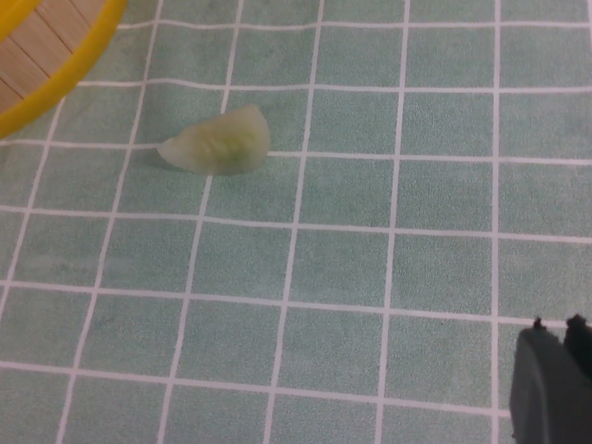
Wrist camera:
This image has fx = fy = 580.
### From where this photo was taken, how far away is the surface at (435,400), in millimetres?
253 mm

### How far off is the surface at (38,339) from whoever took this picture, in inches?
11.7 in

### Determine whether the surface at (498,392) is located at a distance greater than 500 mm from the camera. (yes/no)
No

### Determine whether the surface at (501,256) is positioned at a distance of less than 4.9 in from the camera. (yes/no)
No

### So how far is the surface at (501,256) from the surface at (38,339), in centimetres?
23.0 cm

